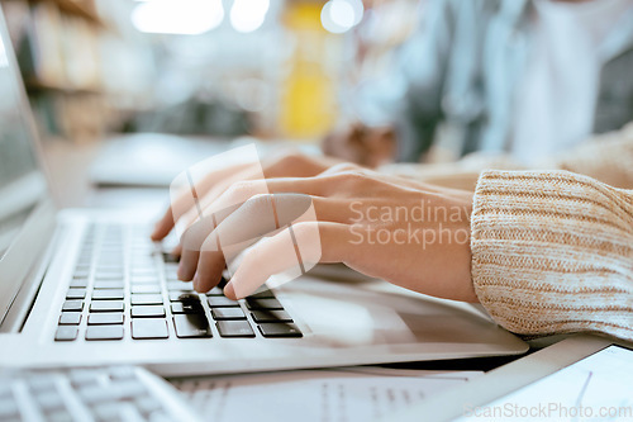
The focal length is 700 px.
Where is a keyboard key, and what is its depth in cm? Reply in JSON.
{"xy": [279, 330], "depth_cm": 28.5}
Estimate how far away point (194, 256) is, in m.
0.333
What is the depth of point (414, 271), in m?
0.312
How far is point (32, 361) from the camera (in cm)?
24.7
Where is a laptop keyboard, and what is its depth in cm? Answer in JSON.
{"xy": [156, 295], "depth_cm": 31.7}
